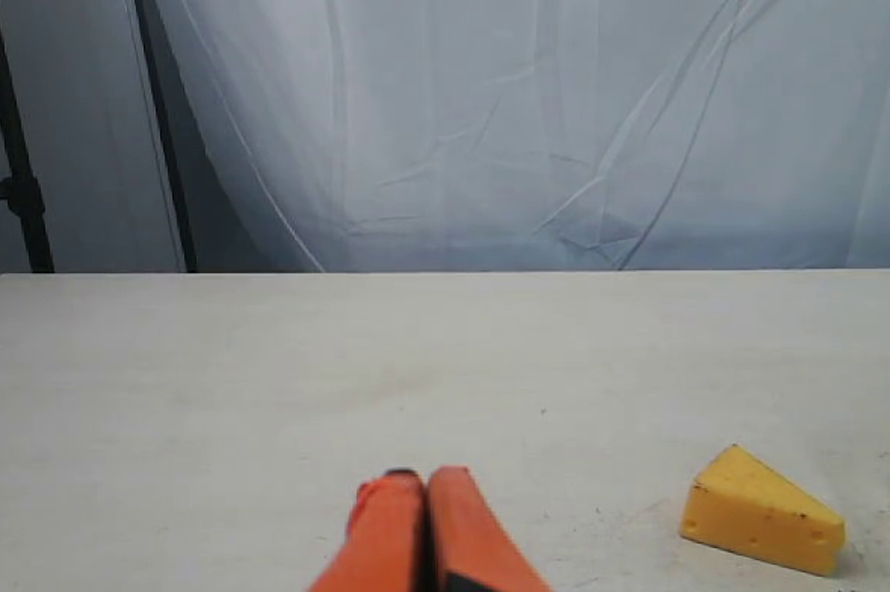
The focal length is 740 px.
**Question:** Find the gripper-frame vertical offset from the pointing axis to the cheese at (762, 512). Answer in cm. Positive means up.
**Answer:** -13.5

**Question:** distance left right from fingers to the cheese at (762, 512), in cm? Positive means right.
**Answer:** 16.2

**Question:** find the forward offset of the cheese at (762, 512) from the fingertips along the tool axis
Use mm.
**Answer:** 202

